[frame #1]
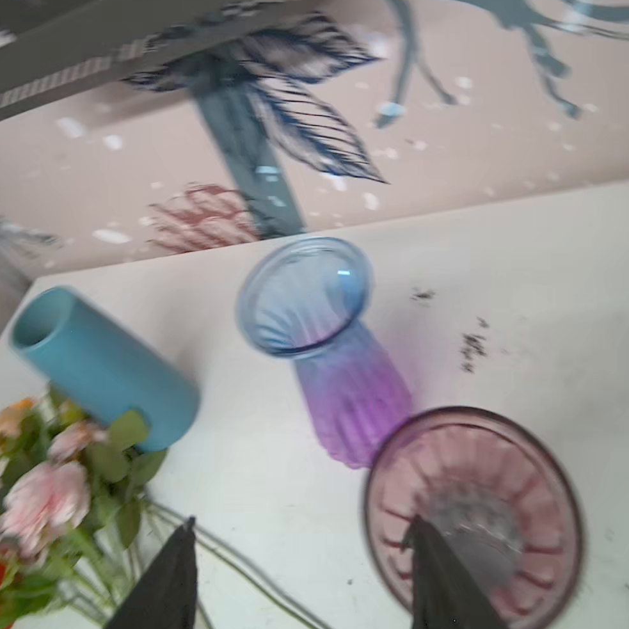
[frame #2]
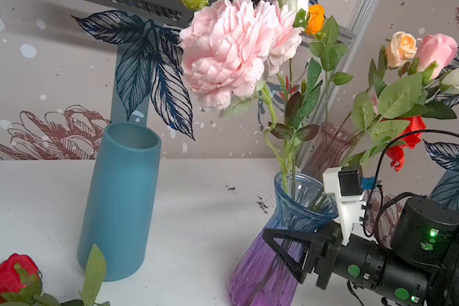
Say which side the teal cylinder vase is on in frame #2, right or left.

left

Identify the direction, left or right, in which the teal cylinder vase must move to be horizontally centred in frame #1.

right

